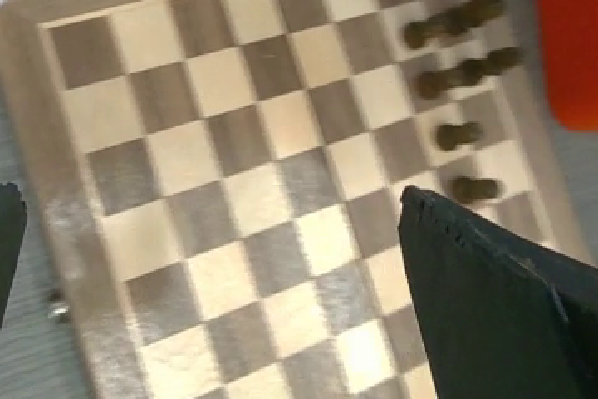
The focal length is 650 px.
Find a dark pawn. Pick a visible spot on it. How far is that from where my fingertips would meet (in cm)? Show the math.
Where the fingertips would meet: pixel (209, 196), depth ≈ 14.9 cm
Dark pawn: pixel (467, 188), depth ≈ 35.3 cm
Forward = object depth - fingertip depth = 35.3 - 14.9 = 20.4 cm
Right of the fingertips ≈ 13.6 cm
Down from the fingertips ≈ 2.1 cm
Distance = √(forward² + right² + down²) = √(20.4² + 13.6² + 2.1²) = 24.6 cm
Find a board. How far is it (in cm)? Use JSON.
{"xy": [225, 125], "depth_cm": 32.2}
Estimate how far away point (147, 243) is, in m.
0.30
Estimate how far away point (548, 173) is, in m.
0.38
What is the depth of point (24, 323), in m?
0.30
